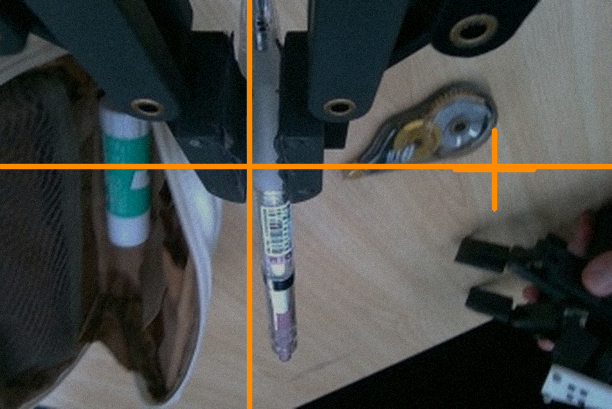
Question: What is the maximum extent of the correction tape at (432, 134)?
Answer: 103 mm.

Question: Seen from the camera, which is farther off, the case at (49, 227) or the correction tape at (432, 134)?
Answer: The correction tape.

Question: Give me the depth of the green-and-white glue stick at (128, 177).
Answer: 211 mm.

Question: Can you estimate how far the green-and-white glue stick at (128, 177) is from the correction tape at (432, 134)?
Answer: 180 mm.

